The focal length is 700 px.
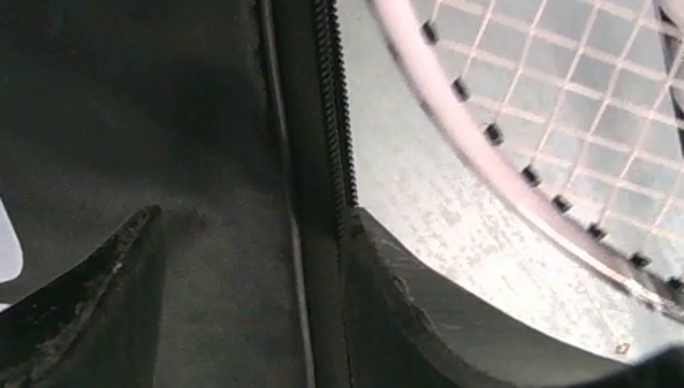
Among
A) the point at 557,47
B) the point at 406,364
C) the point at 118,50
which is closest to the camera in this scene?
the point at 406,364

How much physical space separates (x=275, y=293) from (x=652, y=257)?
0.107 m

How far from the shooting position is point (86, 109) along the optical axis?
0.153 m

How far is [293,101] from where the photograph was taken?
16.1 cm

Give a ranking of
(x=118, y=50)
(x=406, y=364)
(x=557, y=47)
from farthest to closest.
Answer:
(x=557, y=47) → (x=118, y=50) → (x=406, y=364)

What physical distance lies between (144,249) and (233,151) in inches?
2.08

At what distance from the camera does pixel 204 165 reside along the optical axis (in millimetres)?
164

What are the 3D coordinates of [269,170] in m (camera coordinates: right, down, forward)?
(-0.018, -0.006, 0.168)

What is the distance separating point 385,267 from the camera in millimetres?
108

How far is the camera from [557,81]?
7.10 inches

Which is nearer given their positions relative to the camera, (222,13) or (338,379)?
(222,13)

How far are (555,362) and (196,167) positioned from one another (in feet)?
0.365

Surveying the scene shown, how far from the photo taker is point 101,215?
164mm

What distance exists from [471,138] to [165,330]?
100 millimetres

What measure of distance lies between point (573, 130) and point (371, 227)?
0.264ft

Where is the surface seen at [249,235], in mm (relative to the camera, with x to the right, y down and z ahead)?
(-24, 10, 174)

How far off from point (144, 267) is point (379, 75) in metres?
0.081

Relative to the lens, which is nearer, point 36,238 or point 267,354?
point 36,238

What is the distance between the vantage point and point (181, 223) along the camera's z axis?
16.9 centimetres

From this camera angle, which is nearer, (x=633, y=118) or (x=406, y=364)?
(x=406, y=364)

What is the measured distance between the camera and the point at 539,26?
17.3cm

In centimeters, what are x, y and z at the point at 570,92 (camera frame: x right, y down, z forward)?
(5.7, -2.6, 18.2)

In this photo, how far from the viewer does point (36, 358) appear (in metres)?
0.070
